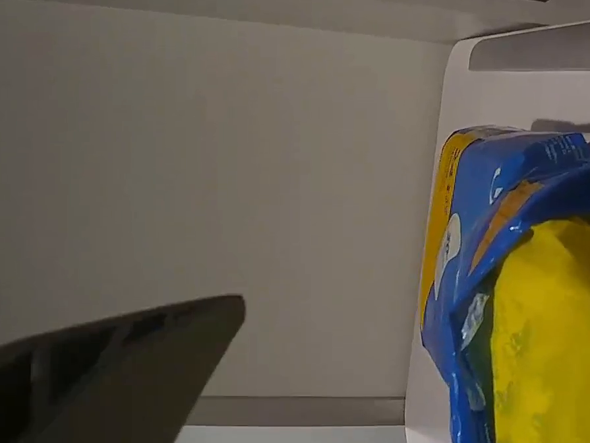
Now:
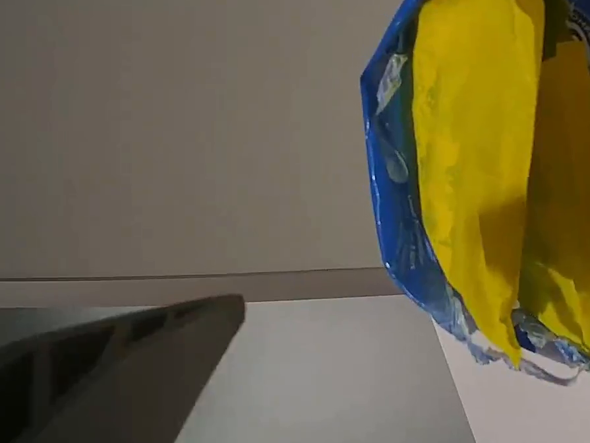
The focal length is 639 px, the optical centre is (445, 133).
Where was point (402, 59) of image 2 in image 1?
[485, 297]
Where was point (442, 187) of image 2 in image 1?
[525, 428]
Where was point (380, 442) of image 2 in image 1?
out of view
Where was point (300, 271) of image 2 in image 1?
[279, 397]
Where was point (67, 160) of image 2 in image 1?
[53, 269]
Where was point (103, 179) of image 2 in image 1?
[87, 291]
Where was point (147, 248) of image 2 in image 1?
hidden
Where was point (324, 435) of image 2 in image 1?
out of view
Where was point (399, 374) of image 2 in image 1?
out of view
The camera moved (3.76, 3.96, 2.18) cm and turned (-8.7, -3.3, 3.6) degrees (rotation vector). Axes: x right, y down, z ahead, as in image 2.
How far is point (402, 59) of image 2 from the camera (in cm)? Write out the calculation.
Same point in image 1: (485, 297)
Lens distortion: small
Corrected for the turn = (485, 297) rotated by (8.7, 3.3, -3.6) degrees = (528, 193)
Shift in y = 193 - 59 = 134 px
Pixels from centre = 193 - 133 = 60 px
Depth = (focal length * move down - pixels from centre * move ahead) / shift = (639 * 3.96 - 60 * 2.18) / 134 = (2530.44 - 130.8) / 134 = 2399.64 / 134 = 17.9 cm
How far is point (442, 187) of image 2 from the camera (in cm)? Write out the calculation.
Same point in image 1: (525, 428)
Lens distortion: small
Corrected for the turn = (525, 428) rotated by (8.7, 3.3, -3.6) degrees = (572, 313)
Shift in x = 572 - 442 = 130 px
Pixels from centre = 572 - 445 = 127 px
Depth = (focal length * move right - pixels from centre * move ahead) / shift = (639 * 3.76 - 127 * 2.18) / 130 = (2402.64 - 276.86) / 130 = 2125.78 / 130 = 16.4 cm
